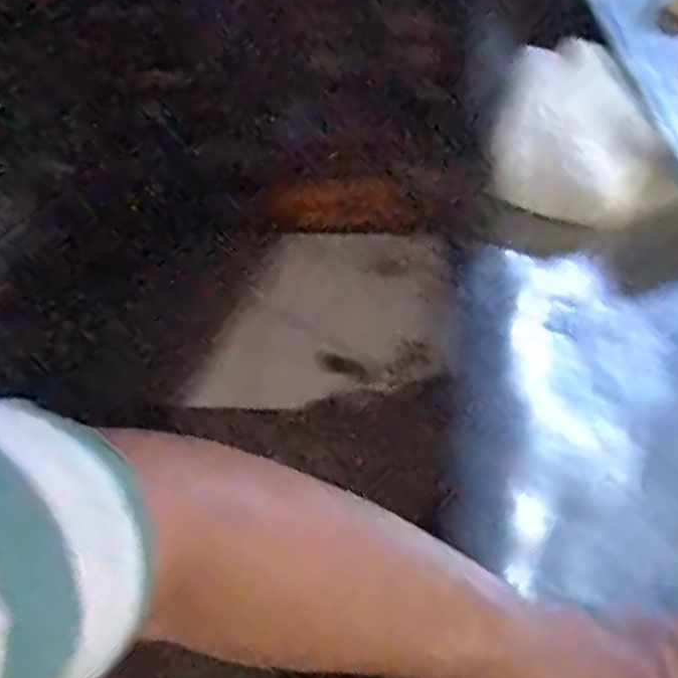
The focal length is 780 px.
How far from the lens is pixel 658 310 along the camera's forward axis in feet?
1.813

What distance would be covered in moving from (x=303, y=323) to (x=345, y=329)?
0.033 m

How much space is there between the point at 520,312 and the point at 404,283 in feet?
0.301

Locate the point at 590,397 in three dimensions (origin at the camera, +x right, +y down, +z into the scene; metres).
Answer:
(0.182, 0.042, 0.544)

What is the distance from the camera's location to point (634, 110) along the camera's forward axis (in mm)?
550

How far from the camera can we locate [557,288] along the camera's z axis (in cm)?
57.1

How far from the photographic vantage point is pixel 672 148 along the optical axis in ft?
1.767

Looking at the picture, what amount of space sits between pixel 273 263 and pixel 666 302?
11.80 inches

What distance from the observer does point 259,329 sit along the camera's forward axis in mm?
617

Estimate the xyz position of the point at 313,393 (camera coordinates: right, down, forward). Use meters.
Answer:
(-0.017, 0.042, 0.604)

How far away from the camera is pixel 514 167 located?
0.572 meters

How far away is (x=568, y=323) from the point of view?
0.565 m

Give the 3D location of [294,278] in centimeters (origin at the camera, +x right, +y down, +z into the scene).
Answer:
(-3.2, -4.7, 61.4)

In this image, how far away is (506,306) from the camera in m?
0.574

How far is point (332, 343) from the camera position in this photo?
1.983 feet
